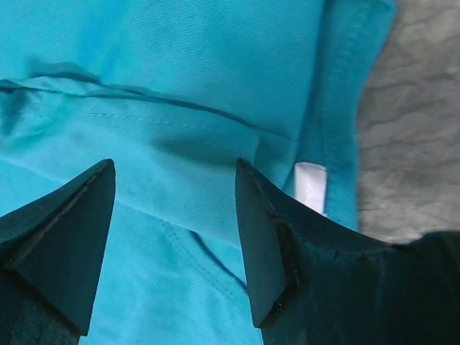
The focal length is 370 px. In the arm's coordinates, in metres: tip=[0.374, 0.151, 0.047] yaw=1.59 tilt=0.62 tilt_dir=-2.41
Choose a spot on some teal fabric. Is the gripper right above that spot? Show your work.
Teal fabric: at (177, 49)
Spot straight below the gripper: (191, 150)
Gap right in the picture ≈ -0.007 m
Gap up in the picture ≈ 0.044 m
Picture right, in the arm's axes = (cos(yaw), sin(yaw)) = (cos(1.59), sin(1.59)) = (-0.019, 1.000)
Picture up, in the arm's axes = (-sin(yaw), cos(yaw)) = (-1.000, -0.019)
Move = gap right × picture right + gap up × picture up = -0.007 × (-0.019, 1.000) + 0.044 × (-1.000, -0.019) = (-0.044, -0.008) m
New position = tip + move = (0.374, 0.151) + (-0.044, -0.008) = (0.330, 0.143) m
Distance to move = √((-0.044)² + (-0.008)²) = 0.045 m
Lined up (within 0.02 m)? 0.045 ≥ 0.02, so no
